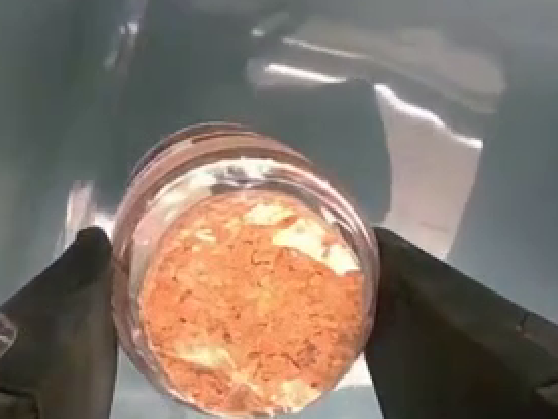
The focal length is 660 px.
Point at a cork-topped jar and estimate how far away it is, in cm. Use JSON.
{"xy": [243, 294], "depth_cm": 9.0}
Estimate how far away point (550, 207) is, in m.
0.175
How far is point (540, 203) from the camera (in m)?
0.175
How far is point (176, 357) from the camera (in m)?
0.089
